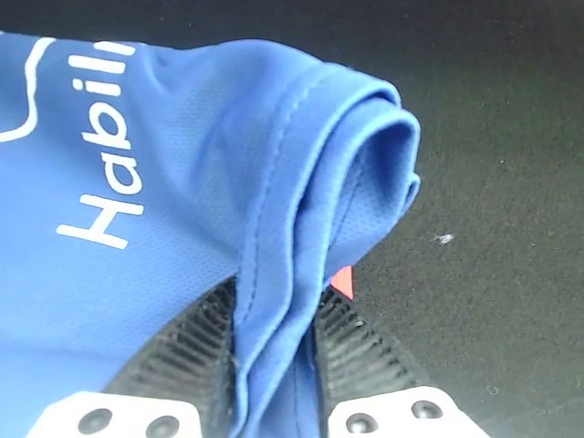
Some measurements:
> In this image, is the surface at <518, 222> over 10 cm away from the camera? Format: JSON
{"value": true}
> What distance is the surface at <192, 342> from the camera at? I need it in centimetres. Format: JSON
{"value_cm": 9.6}
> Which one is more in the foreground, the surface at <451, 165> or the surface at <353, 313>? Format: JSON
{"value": "surface at <353, 313>"}
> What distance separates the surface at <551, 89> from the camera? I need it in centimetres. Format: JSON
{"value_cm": 25.6}
